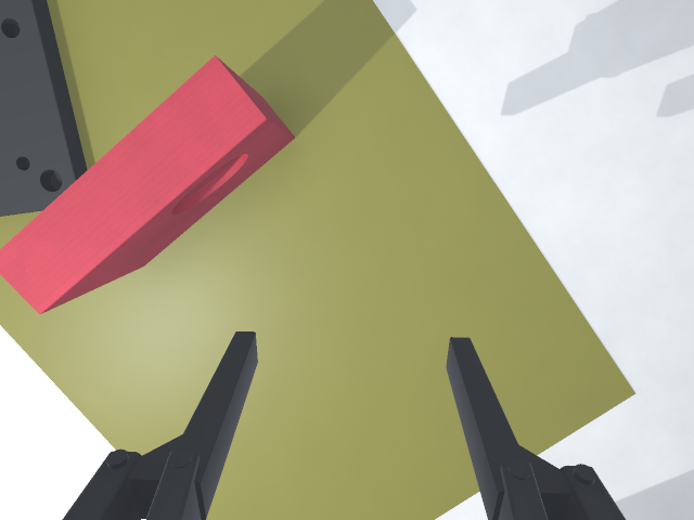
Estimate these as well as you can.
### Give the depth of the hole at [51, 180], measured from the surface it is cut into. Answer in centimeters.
1

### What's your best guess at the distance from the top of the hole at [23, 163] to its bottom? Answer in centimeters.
1

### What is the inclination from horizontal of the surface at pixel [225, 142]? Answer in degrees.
0

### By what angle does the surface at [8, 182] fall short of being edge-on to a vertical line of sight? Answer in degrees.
90

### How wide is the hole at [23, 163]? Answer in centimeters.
1

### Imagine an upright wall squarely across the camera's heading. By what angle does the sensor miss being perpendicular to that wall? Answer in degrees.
11

